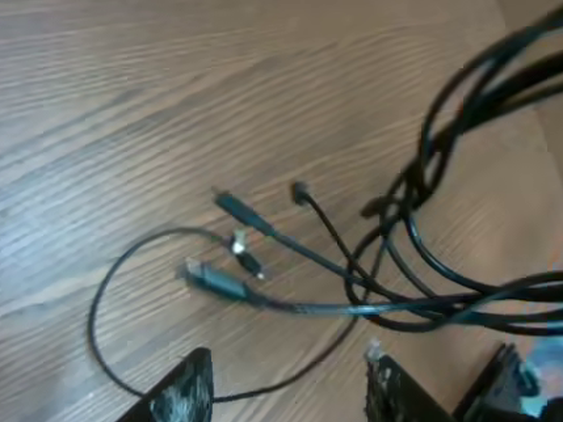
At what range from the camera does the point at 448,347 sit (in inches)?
21.67

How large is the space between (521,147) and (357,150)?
17.04 inches

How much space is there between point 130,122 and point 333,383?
318mm

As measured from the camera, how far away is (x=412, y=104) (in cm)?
59.4

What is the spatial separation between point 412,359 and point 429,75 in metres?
0.41

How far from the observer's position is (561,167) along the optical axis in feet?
2.77

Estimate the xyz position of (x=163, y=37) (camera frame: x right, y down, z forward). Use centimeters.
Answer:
(-10.7, -15.7, 39.3)

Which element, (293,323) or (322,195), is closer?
(293,323)

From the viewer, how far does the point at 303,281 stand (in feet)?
1.43

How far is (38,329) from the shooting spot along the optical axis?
0.30 metres

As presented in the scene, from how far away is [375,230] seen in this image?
49.0 centimetres

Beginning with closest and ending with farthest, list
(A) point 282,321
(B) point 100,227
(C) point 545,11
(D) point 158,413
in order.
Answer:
(D) point 158,413 < (B) point 100,227 < (A) point 282,321 < (C) point 545,11

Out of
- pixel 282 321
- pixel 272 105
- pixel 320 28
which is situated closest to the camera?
pixel 282 321

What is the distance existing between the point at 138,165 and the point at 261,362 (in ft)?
0.68

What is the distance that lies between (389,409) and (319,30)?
1.659 feet

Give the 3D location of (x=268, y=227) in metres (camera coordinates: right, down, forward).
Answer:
(-0.013, 0.016, 0.421)

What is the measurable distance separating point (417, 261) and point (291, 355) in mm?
225

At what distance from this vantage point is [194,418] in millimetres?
77

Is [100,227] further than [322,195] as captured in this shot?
No

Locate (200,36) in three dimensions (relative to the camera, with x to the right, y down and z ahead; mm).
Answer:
(-78, -168, 415)

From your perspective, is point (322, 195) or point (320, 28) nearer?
point (322, 195)

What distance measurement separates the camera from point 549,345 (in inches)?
40.70

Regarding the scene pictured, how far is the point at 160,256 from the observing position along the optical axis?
356 mm
